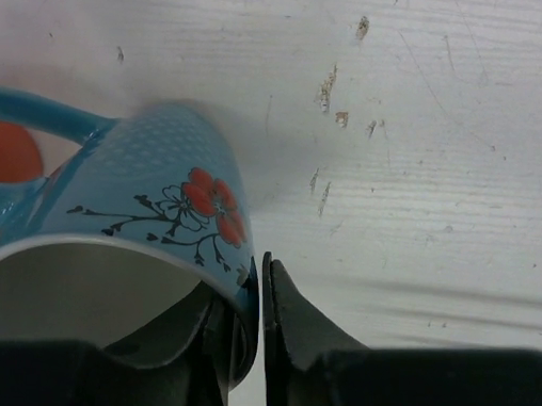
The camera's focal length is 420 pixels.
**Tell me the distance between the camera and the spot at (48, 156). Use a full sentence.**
From the viewpoint of this photo, the spot at (48, 156) is 21.2 cm away.

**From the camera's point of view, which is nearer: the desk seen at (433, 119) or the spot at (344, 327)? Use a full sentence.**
Checking the desk seen at (433, 119) against the spot at (344, 327), the one with less depth is the desk seen at (433, 119).

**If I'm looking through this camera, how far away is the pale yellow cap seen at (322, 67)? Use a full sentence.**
I can't answer that: there isn't a pale yellow cap in the photo.

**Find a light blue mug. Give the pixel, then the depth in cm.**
(150, 183), 11.7 cm

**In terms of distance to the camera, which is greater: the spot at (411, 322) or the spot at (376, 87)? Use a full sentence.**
Depth comparison of the spot at (411, 322) and the spot at (376, 87): the farther is the spot at (411, 322).

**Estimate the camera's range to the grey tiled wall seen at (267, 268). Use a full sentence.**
No grey tiled wall in view, so I can't say.

